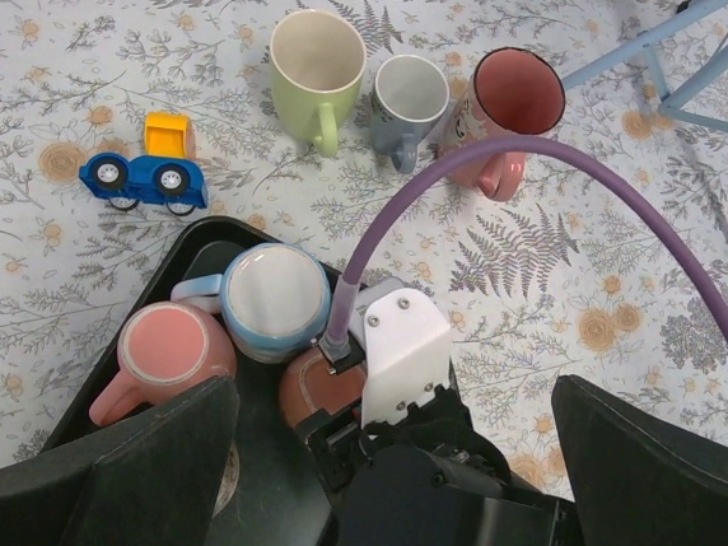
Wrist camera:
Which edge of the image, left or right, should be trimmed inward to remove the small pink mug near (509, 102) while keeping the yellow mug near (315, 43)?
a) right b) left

a) right

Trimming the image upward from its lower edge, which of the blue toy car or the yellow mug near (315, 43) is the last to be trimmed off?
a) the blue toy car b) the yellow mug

b) the yellow mug

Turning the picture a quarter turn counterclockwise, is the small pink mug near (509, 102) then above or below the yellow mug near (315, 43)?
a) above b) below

a) above

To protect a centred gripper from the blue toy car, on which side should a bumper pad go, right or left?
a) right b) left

b) left

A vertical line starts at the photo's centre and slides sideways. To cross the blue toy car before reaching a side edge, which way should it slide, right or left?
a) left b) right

a) left

